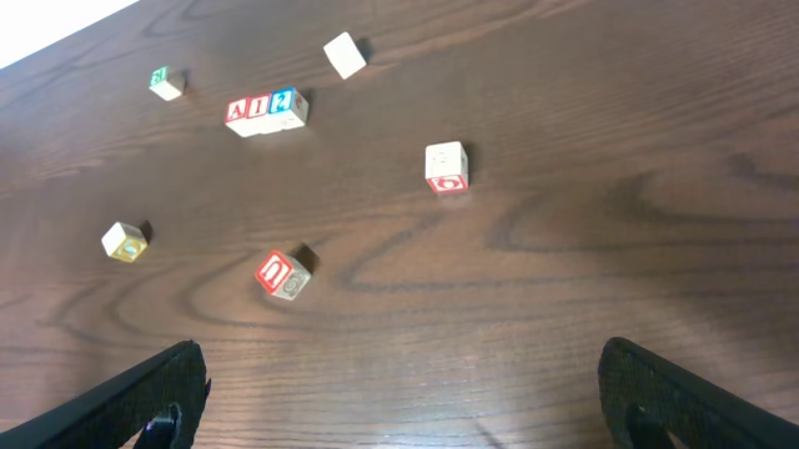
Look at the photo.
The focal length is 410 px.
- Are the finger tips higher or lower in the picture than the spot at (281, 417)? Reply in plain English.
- In the picture, the finger tips appear higher than the spot at (281, 417).
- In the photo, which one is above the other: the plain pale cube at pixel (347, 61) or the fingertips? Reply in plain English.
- In the photo, the plain pale cube at pixel (347, 61) is above the fingertips.
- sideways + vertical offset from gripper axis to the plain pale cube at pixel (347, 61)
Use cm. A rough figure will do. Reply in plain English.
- The sideways and vertical offset from the gripper's axis to the plain pale cube at pixel (347, 61) is 5cm left and 5cm up.
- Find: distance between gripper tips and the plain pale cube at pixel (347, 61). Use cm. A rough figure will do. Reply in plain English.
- The plain pale cube at pixel (347, 61) lies roughly 40cm from the fingertips.
